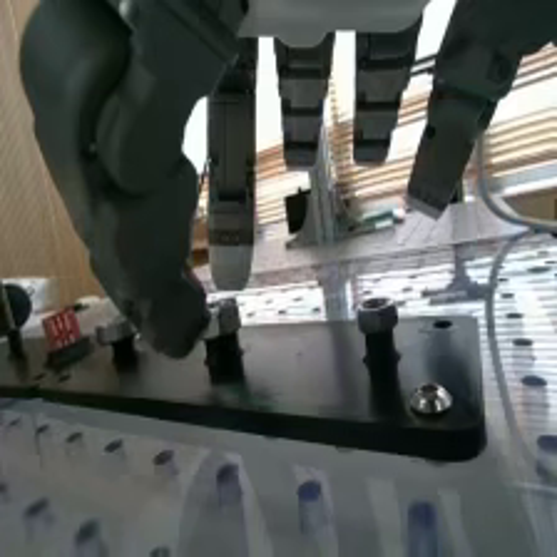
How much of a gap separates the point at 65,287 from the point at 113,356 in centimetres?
265.7

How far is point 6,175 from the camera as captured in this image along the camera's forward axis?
2141mm

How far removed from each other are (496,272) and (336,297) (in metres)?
0.092

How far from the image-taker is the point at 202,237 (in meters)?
3.193

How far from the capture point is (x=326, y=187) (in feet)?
1.731

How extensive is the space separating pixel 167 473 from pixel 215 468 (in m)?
0.014

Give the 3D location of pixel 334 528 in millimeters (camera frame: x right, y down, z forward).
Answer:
(11, 38, 68)

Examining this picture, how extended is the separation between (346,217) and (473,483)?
1.580 ft

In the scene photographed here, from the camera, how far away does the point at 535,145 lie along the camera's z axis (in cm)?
215.3

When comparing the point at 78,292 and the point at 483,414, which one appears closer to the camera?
the point at 483,414

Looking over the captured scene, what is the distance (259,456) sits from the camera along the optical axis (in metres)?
0.094

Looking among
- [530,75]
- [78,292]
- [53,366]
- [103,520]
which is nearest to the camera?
[103,520]

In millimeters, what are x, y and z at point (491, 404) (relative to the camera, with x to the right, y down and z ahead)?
(56, 26, 91)

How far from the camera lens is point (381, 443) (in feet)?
0.275

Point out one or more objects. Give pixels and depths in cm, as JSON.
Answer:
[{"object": "black plate", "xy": [287, 379], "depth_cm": 11.5}]

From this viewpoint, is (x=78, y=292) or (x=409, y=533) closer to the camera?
(x=409, y=533)

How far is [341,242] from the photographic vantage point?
0.493m

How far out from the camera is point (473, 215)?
1.407 feet
